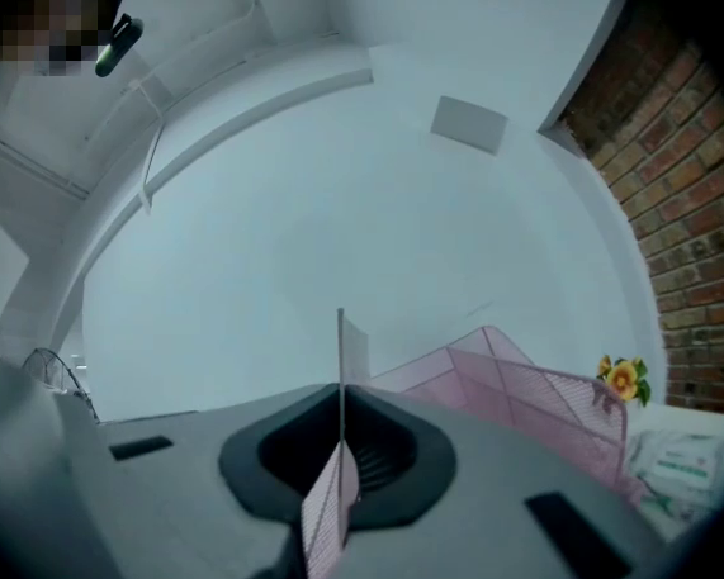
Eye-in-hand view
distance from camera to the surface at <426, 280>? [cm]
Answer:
Its depth is about 42.6 centimetres.
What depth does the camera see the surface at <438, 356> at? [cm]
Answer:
Close to 34.5 centimetres.
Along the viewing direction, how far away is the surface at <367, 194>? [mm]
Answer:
481 millimetres.
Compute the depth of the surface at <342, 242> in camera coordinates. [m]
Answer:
It's 0.458 metres away.
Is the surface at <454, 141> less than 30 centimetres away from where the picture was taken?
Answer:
no
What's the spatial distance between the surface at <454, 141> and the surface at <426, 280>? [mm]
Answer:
About 499 millimetres.
